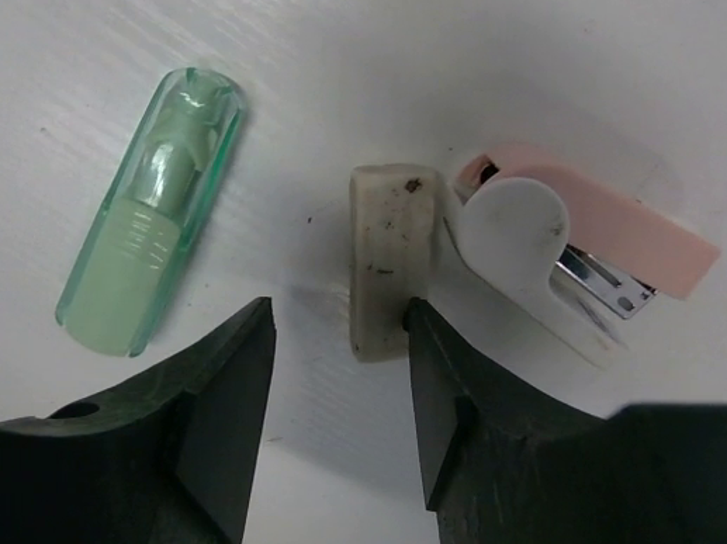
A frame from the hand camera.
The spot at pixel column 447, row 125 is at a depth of 14.0 centimetres.
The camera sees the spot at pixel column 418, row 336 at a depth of 12.8 centimetres.
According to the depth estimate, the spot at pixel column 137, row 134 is 13.9 centimetres from the camera.
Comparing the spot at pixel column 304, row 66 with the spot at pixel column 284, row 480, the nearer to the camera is the spot at pixel column 304, row 66.
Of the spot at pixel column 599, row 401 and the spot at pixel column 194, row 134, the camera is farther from the spot at pixel column 599, row 401.
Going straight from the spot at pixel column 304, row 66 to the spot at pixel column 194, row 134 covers 3.2 centimetres.
